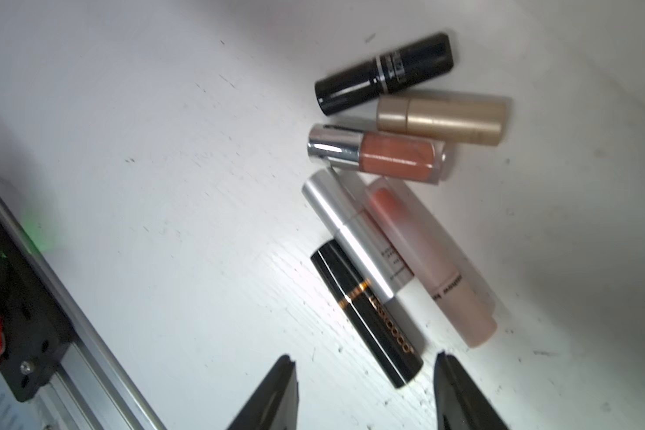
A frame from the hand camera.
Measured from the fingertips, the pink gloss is 3 in away.
